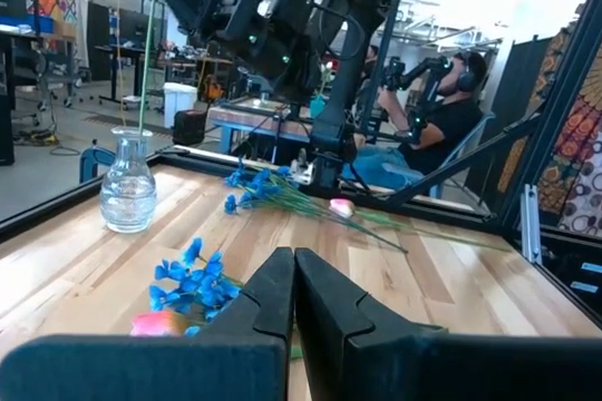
Across and up/down, how far is the pink flower at (163, 323) from where the TCP is pointing?
Answer:
Left: 0.092 m, down: 0.136 m.
How far should the end effector advance along its axis to be level with the pink flower at (163, 323)?
Answer:
0.145 m.
